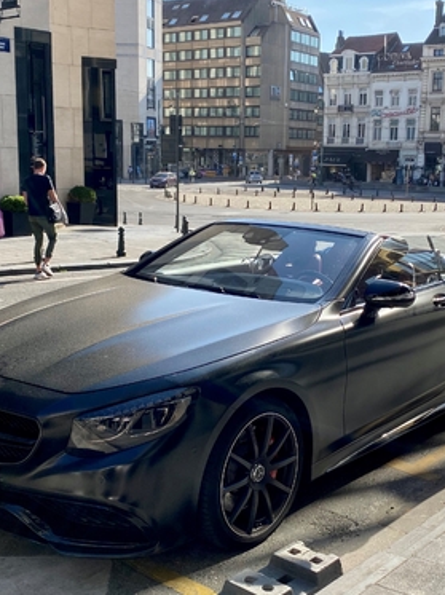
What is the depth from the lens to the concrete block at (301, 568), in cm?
293.9
